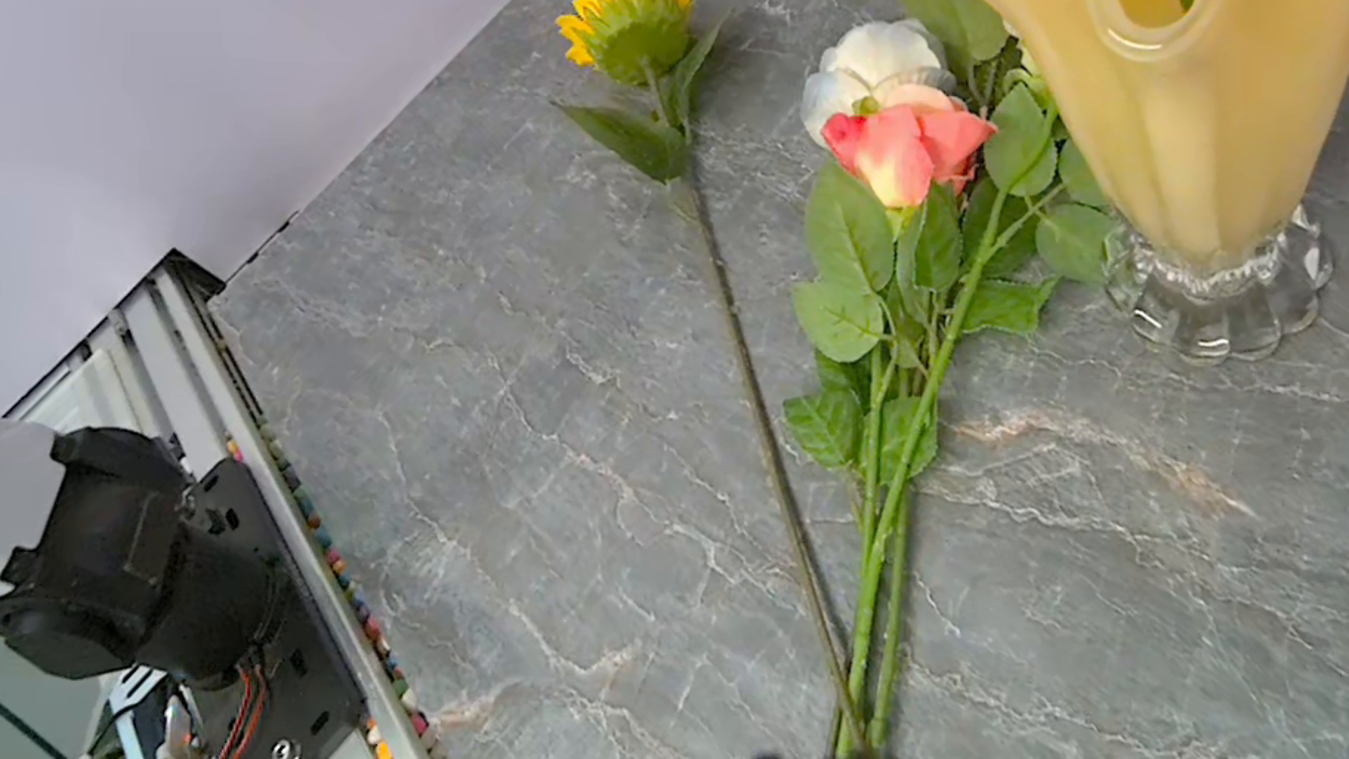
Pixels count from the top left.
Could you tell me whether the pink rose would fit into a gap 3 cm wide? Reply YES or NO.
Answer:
NO
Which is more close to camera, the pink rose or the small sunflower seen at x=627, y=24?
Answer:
the pink rose
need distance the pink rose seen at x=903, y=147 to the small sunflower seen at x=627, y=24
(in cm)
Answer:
approximately 21.6 cm
